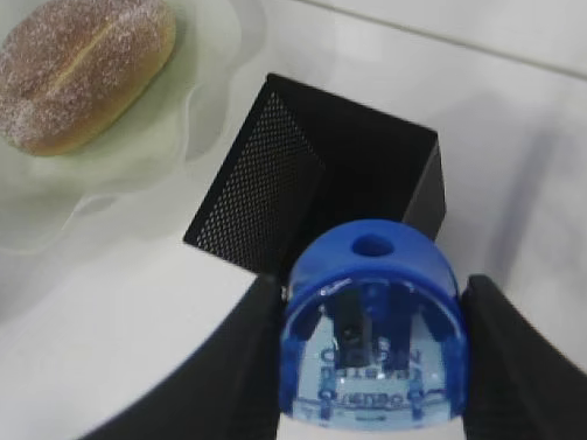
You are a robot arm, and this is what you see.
<question>Would the blue pencil sharpener at (372, 329) make it through a 0.5 inches-wide passage? Return JSON.</question>
<answer>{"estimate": false}</answer>
<question>How far off is the blue pencil sharpener at (372, 329) from whoever took this picture? I need it in inches. Return JSON.</question>
<answer>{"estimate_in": 4}</answer>
